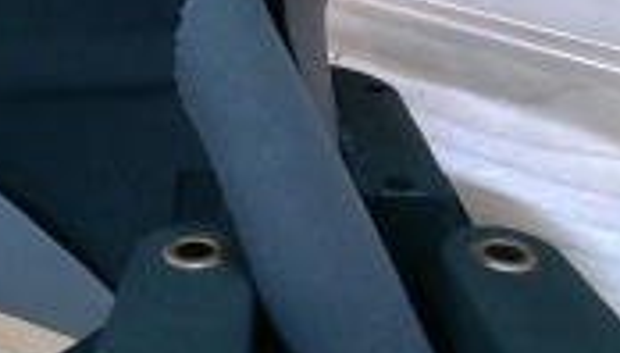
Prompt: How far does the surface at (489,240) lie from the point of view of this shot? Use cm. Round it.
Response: Around 8 cm.

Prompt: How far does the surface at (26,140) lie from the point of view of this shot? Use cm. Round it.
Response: Around 14 cm.

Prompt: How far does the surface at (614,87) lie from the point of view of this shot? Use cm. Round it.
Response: Around 24 cm.

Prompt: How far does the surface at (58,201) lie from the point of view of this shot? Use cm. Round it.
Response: Around 14 cm.

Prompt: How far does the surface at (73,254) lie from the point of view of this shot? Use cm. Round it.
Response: Around 13 cm.

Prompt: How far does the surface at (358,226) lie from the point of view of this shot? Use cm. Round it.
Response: Around 7 cm.

